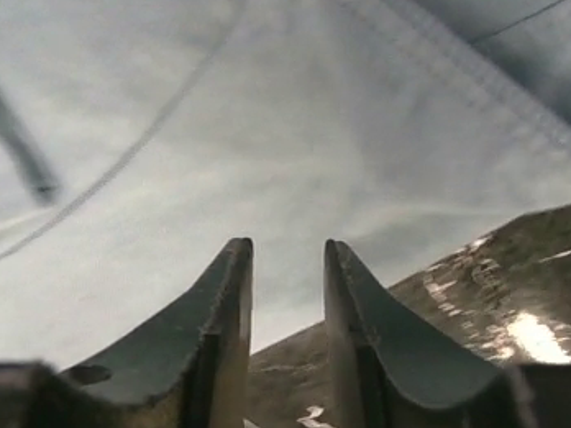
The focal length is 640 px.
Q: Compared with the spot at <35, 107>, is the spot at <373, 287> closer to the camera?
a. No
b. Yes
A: b.
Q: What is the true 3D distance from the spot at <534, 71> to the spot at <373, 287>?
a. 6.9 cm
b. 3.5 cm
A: a.
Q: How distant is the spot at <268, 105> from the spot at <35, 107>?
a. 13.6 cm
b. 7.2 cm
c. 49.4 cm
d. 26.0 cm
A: b.
